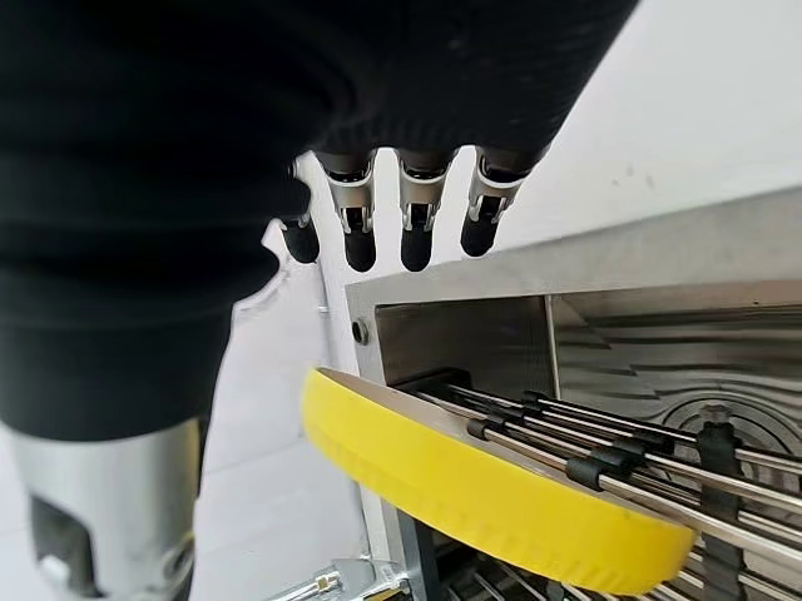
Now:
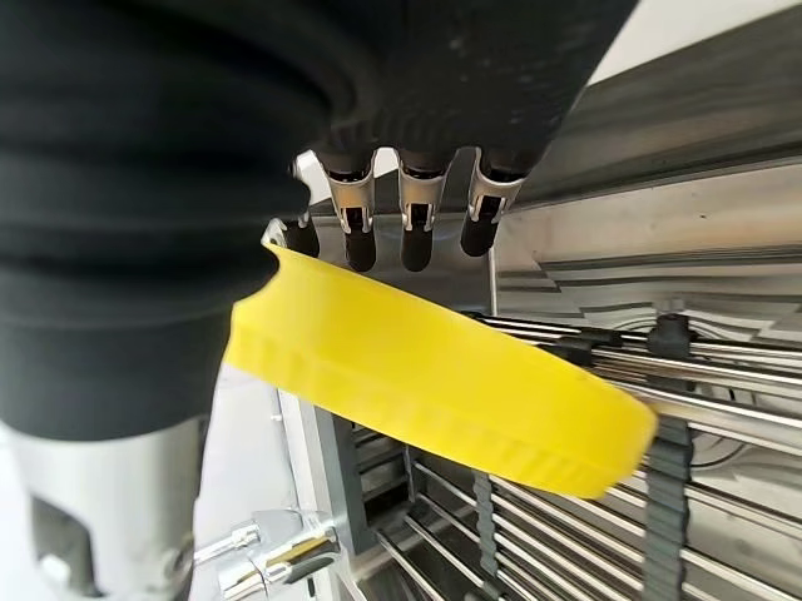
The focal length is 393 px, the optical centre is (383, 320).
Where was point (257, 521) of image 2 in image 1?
[337, 568]
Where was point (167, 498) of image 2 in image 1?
on the gripper
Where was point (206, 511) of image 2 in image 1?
[294, 557]
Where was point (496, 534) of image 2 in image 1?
out of view
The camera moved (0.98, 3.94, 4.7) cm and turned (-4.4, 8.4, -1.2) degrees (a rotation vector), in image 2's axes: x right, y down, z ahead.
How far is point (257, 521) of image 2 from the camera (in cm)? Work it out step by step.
Same point in image 1: (337, 568)
Lens distortion: small
Corrected for the turn = (337, 568) rotated by (4.4, -8.4, 1.2) degrees = (276, 532)
Shift in x = 276 − 257 = 19 px
Pixels from centre = 276 − 383 = -107 px
Depth = (focal length × move right − pixels from centre × move ahead) ÷ shift = (393 × 0.98 − (-107) × 4.7) ÷ 19 = (385.14 − (-502.9)) ÷ 19 = 888.04 ÷ 19 = 46.7 cm
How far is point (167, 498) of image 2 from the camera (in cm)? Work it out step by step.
Same point in image 1: it moves with the camera, so can't triangulate
Depth ≈ 6.4 cm
